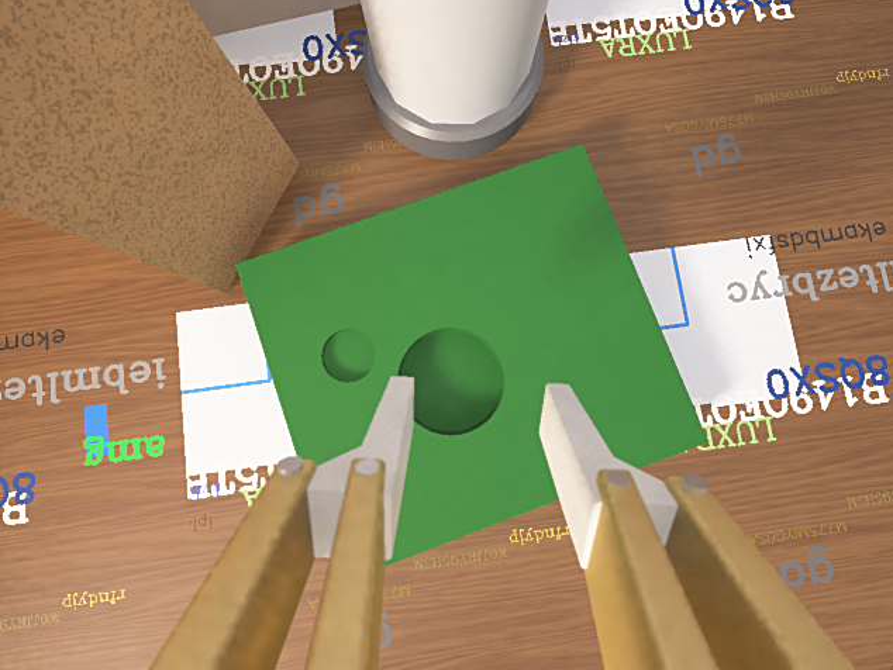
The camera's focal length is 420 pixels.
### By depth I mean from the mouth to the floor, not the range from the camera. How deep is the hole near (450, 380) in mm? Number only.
13

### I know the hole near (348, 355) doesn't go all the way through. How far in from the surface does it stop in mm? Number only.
4

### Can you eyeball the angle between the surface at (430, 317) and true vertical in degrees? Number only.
90

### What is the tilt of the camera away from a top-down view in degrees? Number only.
6

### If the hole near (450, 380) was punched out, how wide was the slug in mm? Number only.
47

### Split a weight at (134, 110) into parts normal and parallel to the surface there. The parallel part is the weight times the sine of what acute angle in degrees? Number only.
90

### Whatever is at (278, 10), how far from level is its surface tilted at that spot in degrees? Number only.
90

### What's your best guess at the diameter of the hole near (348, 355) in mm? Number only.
24

